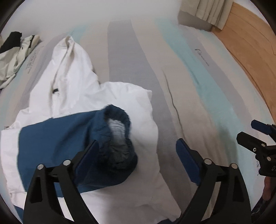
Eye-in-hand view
Input: Range to the white jacket located at 72,82 in cm? Answer in a sentence.
Output: I'd estimate 24.6 cm.
Input: Compared with the spot at 136,39, is the spot at 147,84 closer to the camera?
Output: yes
Input: Measured from the camera, is the spot at 146,27 farther than the spot at 148,43?
Output: yes
Input: Range to the spot at 171,88 in cm? Answer in a sentence.
Output: I'd estimate 27.0 cm.
Input: Could you tell me how far apart the spot at 219,137 and the white jacket located at 72,82 really are in cm? Tell me briefly.
Output: approx 41.4 cm
